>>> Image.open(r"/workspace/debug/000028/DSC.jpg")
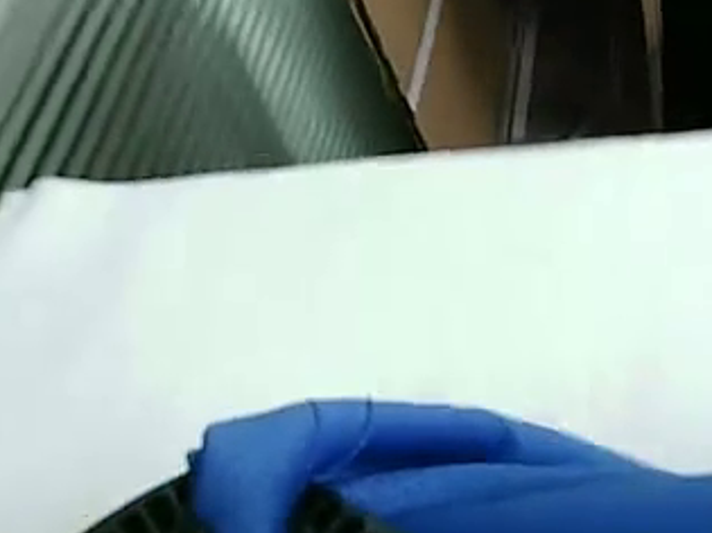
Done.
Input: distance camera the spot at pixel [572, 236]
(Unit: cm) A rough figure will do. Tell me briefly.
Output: Looks like 49 cm.
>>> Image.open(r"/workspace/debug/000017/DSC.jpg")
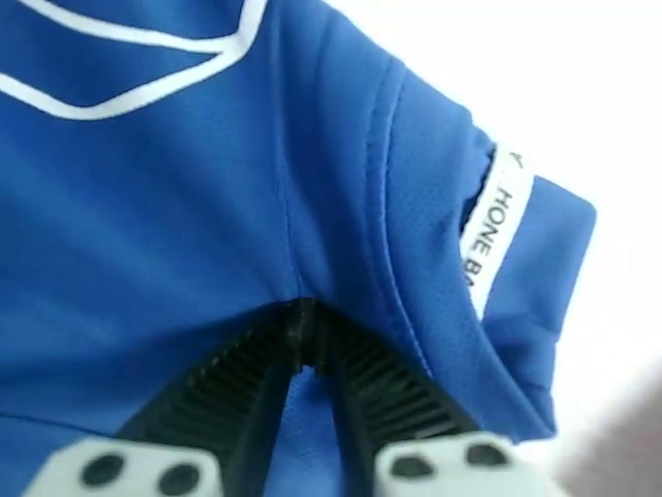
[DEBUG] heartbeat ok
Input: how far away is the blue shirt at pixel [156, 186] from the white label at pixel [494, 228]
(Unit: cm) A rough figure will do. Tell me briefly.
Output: Roughly 8 cm.
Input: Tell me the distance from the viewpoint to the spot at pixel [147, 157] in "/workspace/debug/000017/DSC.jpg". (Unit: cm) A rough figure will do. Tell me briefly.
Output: Maybe 11 cm.
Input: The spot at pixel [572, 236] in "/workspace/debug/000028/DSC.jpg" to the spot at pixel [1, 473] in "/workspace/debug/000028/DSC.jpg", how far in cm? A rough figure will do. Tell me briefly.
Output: Close to 30 cm.
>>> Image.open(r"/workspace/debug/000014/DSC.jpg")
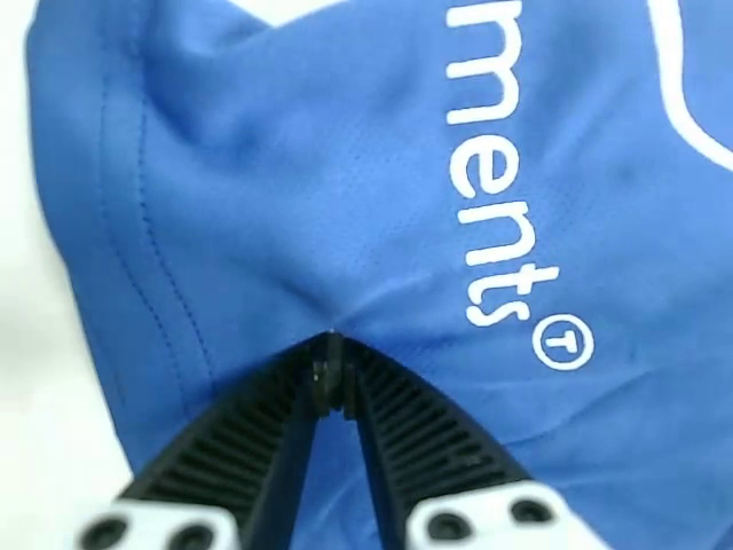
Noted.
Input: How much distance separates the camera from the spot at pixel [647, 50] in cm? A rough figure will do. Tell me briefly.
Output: 11 cm or so.
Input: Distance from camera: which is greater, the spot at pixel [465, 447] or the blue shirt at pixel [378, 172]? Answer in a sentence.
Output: The blue shirt at pixel [378, 172] is farther.
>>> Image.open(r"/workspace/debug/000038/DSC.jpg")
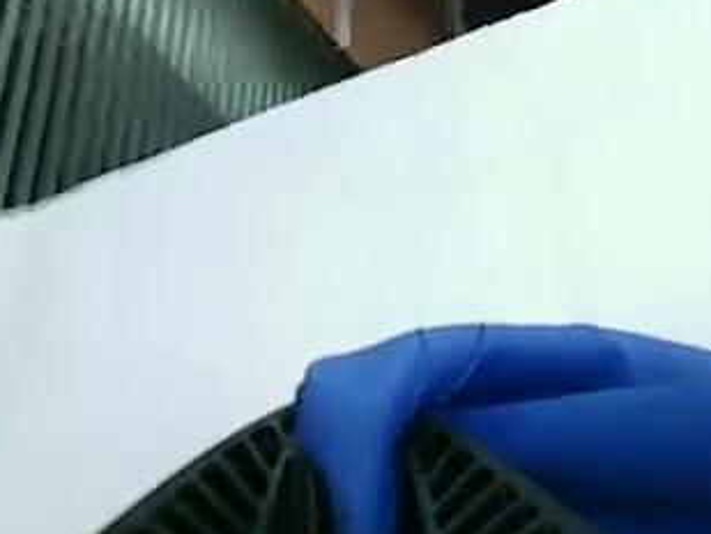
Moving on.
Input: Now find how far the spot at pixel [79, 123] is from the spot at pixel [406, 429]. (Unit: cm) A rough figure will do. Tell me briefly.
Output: Close to 71 cm.
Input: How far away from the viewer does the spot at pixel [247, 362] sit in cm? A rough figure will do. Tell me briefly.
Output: Roughly 47 cm from the viewpoint.
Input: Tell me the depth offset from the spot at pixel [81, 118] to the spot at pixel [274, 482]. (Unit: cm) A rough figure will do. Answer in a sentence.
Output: I'd say -68 cm.
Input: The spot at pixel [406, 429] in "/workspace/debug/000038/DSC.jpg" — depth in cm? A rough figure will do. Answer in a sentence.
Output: That's 13 cm.
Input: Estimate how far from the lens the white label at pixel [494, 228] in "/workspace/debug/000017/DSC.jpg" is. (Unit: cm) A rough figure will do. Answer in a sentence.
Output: It's roughly 11 cm from the lens.
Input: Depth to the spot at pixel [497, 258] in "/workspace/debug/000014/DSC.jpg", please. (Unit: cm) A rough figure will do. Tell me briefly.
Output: Estimated at 13 cm.
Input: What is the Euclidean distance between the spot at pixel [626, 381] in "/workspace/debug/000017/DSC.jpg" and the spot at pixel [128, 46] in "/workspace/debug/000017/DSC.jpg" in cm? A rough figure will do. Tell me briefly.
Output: Close to 16 cm.
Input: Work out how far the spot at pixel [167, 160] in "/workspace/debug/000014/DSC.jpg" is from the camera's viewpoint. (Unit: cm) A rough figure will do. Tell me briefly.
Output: 11 cm or so.
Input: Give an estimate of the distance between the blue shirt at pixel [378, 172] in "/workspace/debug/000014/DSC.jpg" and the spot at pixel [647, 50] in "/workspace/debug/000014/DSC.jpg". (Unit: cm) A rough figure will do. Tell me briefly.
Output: Around 6 cm.
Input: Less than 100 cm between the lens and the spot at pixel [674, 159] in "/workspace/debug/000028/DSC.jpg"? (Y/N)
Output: Y
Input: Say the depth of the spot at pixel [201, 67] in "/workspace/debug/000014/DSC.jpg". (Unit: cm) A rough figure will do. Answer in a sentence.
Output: It's about 10 cm away.
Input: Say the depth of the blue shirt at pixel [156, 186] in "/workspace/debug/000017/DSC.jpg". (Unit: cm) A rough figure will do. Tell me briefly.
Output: Close to 12 cm.
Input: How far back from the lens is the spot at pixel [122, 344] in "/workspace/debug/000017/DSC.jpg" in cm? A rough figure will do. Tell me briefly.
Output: 12 cm from the camera.
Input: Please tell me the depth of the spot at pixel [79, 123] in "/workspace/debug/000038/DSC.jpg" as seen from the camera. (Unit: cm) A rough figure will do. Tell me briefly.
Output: About 79 cm from the camera.
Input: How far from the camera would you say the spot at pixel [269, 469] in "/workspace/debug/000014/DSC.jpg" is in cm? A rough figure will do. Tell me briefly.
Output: 9 cm from the camera.
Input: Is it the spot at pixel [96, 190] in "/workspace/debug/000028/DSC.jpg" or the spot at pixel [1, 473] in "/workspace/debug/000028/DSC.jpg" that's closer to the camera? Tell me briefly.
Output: the spot at pixel [1, 473] in "/workspace/debug/000028/DSC.jpg"
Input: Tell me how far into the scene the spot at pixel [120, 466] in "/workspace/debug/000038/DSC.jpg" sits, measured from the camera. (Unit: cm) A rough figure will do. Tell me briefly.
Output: Around 47 cm.
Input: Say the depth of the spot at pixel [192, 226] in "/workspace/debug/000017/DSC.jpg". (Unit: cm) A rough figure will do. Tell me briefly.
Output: Somewhere near 12 cm.
